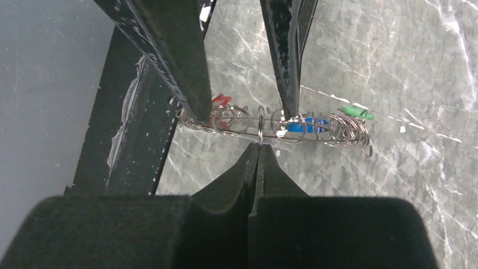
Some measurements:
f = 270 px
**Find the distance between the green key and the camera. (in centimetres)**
31.0 centimetres.

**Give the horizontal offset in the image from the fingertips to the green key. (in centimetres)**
10.4 centimetres to the right.

